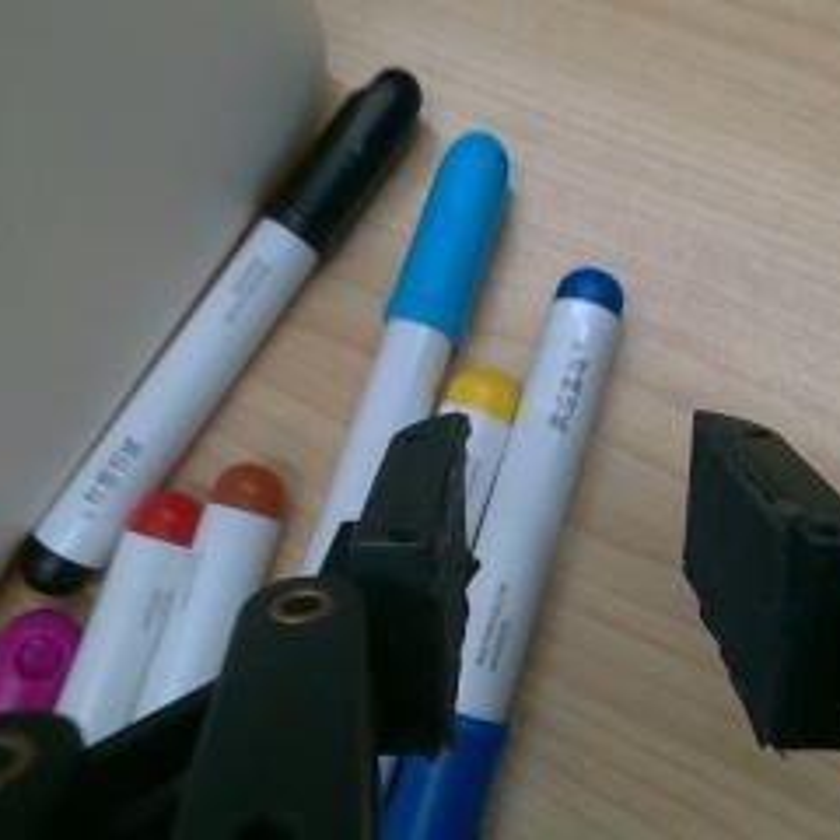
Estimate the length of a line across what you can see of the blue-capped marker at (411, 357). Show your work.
Physical size: about 1.3 cm
Edge pixels: (380, 348), (443, 368)
Size in the image = sqrt((443 - 380)^2 + (368 - 348)^2) = 66 px
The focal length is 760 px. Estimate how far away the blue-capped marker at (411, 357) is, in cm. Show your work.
Depth = focal length * physical size / size in the image = 760 * 1.3 / 66 = 15.0 cm
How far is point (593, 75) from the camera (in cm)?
18.2
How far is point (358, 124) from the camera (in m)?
0.166
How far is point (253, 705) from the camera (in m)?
0.057
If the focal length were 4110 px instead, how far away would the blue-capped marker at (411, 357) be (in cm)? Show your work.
Depth = focal length * physical size / size in the image = 4110 * 1.3 / 66 = 81.0 cm
